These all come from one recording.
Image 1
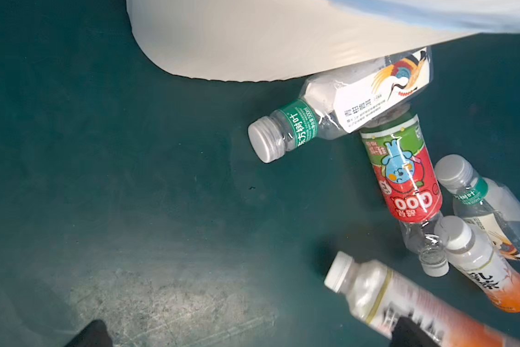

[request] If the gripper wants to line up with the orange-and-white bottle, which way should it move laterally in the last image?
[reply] Right.
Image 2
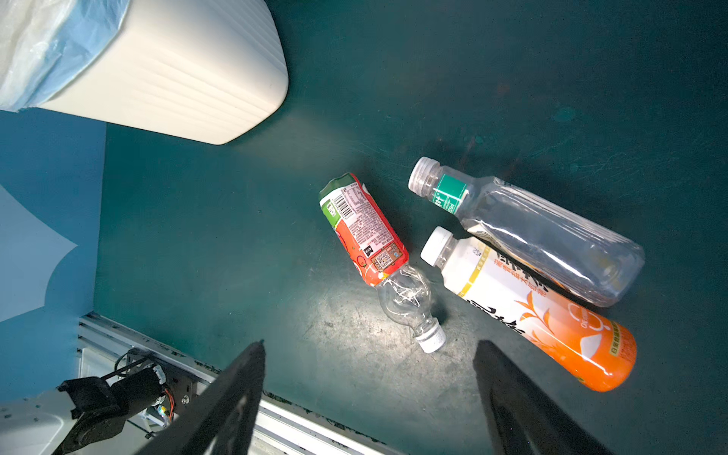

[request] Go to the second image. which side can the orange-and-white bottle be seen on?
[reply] Right.
